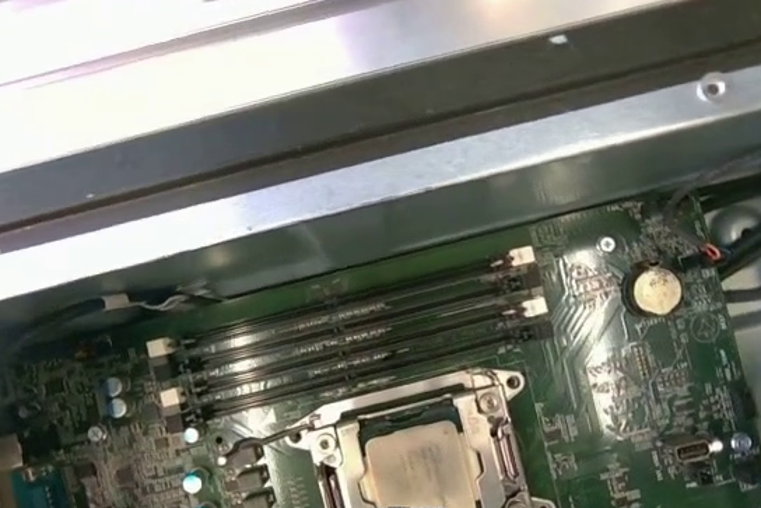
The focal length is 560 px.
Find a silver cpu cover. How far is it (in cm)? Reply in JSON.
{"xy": [431, 442], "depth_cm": 22.5}
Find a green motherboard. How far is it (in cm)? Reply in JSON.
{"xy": [148, 417], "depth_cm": 23.4}
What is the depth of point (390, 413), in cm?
23.1
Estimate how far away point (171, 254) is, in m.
0.085
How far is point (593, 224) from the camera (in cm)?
23.3
